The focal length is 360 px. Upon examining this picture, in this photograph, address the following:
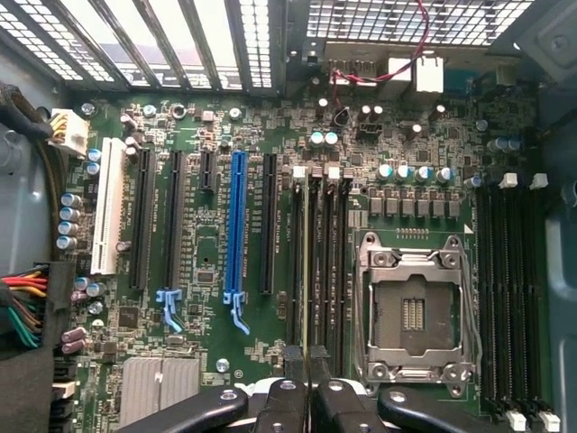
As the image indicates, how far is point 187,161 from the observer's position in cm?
24.0

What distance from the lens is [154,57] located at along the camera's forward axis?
8.10 inches

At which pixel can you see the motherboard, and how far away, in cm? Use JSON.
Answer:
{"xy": [207, 136], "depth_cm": 24.2}

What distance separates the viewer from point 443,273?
0.227 metres

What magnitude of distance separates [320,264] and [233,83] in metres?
0.132

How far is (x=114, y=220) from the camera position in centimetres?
22.7

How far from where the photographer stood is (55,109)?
216mm

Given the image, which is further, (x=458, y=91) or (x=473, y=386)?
(x=458, y=91)

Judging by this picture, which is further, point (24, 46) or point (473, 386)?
point (473, 386)

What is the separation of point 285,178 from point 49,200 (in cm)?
15.6

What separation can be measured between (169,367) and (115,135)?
0.514 feet

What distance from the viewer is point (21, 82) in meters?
0.204

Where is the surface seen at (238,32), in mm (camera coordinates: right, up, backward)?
(-25, 94, -176)

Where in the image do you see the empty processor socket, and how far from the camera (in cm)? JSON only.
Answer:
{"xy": [416, 312], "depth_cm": 23.1}

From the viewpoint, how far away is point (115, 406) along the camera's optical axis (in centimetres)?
22.1

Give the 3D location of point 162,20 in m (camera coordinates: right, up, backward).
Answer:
(-0.061, 0.098, -0.171)

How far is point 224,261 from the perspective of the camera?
0.764 ft

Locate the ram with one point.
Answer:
(306,271)

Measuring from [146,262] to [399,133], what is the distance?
19.1cm
